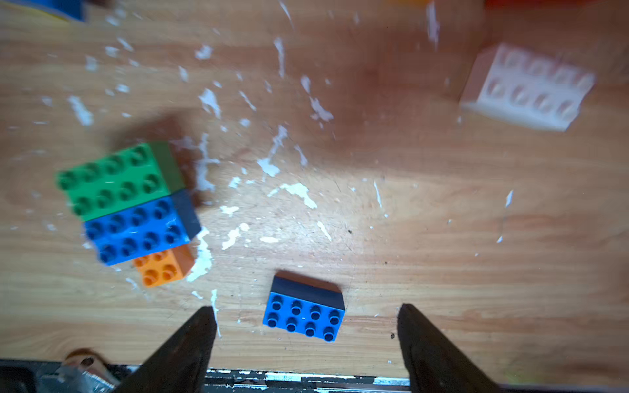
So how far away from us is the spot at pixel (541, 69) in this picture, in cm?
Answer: 13.6
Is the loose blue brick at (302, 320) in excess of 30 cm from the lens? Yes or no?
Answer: no
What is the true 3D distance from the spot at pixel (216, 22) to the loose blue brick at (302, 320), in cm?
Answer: 21.8
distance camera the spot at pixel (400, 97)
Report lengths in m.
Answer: 0.160
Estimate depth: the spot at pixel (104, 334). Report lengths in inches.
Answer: 8.5
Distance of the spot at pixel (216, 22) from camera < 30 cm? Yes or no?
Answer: yes
